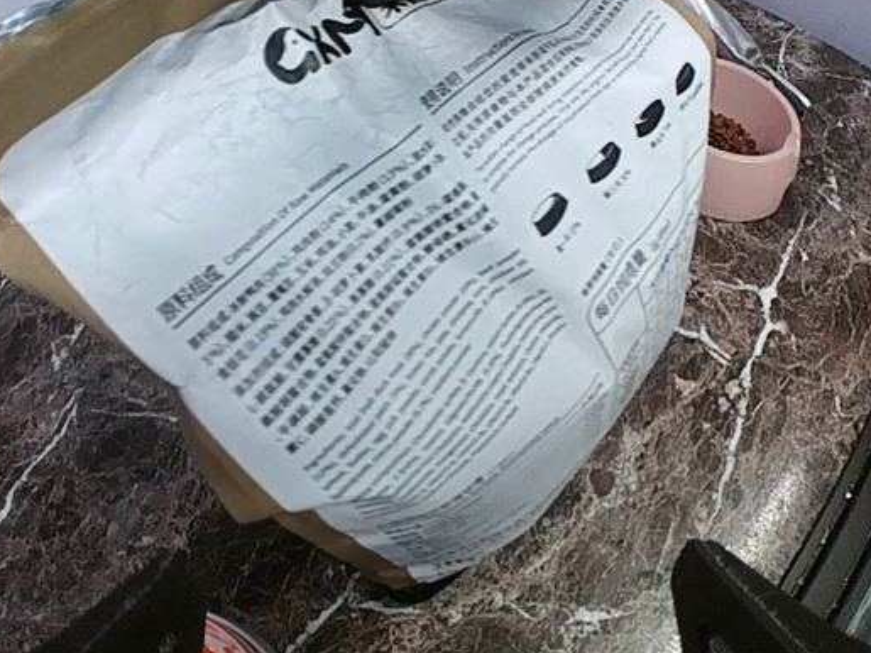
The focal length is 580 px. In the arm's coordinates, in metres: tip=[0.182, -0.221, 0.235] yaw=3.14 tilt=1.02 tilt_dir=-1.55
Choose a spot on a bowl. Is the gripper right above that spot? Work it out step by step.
Bowl: at (743, 185)
Going straight down, the gripper lands at: (456, 618)
Gap right in the image ≈ 0.226 m
Gap up in the image ≈ 0.268 m
Image right, in the arm's axes = (cos(yaw), sin(yaw)) = (cos(3.14), sin(3.14)) = (-1.000, 0.002)
Image up, in the arm's axes = (-sin(yaw), cos(yaw)) = (-0.002, -1.000)
Move = gap right × image right + gap up × image up = 0.226 × (-1.000, 0.002) + 0.268 × (-0.002, -1.000) = (-0.227, -0.268) m
Goal = tip + move = (0.182, -0.221) + (-0.227, -0.268) = (-0.045, -0.489) m
Distance to move = √((-0.227)² + (-0.268)²) = 0.351 m
Lined up (within 0.02 m)? 0.351 ≥ 0.02, so no
